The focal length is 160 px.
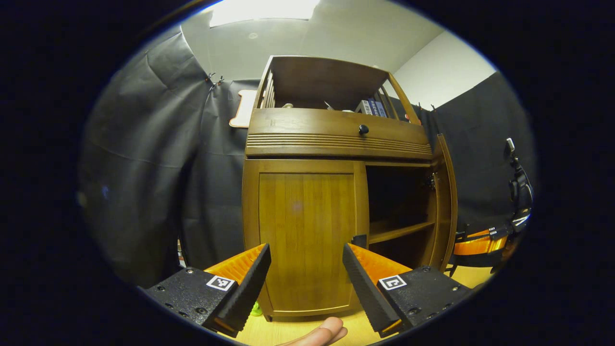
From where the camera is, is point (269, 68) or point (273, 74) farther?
point (273, 74)

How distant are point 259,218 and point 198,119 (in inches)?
26.75

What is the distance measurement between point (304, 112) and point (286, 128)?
2.88 inches

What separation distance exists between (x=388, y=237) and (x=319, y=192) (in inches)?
8.92

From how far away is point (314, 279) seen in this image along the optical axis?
0.265 meters

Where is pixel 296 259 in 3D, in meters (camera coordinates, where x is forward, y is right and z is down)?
(0.271, -0.020, 0.196)

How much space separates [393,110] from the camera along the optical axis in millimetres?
549

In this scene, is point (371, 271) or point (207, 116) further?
point (207, 116)

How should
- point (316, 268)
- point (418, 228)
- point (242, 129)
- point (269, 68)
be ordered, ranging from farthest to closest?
point (242, 129)
point (269, 68)
point (418, 228)
point (316, 268)

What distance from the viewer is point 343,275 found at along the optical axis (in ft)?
0.900

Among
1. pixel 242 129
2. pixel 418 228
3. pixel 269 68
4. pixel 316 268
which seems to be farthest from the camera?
pixel 242 129

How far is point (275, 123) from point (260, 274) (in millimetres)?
333

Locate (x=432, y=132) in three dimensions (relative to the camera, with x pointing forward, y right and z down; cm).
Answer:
(86.2, 99.4, -38.6)

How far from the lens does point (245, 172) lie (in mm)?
294

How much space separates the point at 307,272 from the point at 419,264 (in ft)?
1.423

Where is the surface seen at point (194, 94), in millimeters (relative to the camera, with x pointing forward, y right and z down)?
(536, -591, -486)

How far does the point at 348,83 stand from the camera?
0.618 meters

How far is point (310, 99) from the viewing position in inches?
29.27

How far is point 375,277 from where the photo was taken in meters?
0.076

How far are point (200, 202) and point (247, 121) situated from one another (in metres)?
0.518

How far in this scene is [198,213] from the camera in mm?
536

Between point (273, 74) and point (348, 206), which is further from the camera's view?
point (273, 74)

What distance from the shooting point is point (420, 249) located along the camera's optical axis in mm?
367
